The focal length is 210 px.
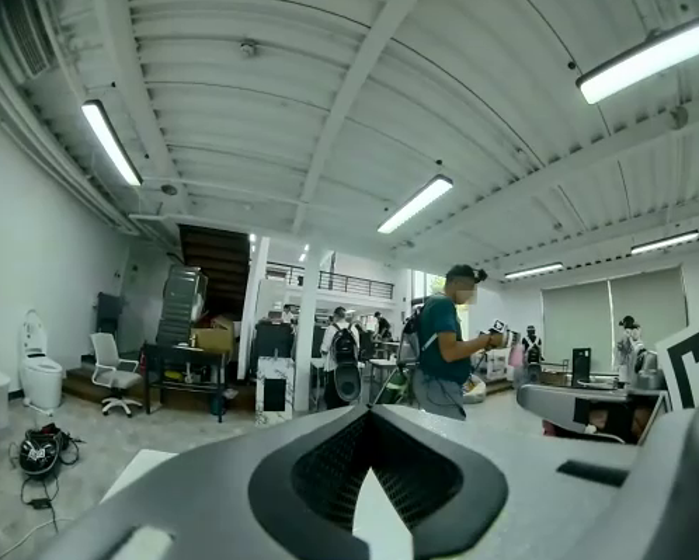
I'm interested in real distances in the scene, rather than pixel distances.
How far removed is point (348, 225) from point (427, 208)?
4.065 ft

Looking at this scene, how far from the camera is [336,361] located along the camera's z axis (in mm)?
2437

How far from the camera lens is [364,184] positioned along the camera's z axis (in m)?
2.366

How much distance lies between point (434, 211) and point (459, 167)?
0.843 meters

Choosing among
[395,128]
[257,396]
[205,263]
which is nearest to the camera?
[395,128]

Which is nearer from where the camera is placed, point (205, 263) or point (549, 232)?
point (549, 232)

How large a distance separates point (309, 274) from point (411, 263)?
6.855 ft

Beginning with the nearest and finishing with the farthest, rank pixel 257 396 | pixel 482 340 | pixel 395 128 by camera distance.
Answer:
pixel 482 340, pixel 395 128, pixel 257 396

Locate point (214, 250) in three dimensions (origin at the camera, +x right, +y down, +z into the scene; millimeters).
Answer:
(-2500, -581, 3633)

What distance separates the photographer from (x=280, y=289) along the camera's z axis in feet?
14.866

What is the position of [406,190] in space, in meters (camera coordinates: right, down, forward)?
(0.646, -1.064, 2.352)

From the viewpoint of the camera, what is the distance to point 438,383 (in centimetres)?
107.2

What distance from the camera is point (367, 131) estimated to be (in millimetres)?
1653

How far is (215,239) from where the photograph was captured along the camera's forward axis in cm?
346.3

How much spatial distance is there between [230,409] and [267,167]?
3.100 meters

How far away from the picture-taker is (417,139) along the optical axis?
5.424 feet

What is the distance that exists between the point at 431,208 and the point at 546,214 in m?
1.647

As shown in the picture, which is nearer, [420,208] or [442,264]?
[420,208]

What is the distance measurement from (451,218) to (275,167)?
2.295 metres

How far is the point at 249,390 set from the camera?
261.7 centimetres

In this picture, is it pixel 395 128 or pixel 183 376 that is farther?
pixel 183 376

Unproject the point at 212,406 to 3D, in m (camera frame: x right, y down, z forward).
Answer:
(-1.819, 1.579, 2.232)

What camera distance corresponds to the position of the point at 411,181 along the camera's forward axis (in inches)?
86.65
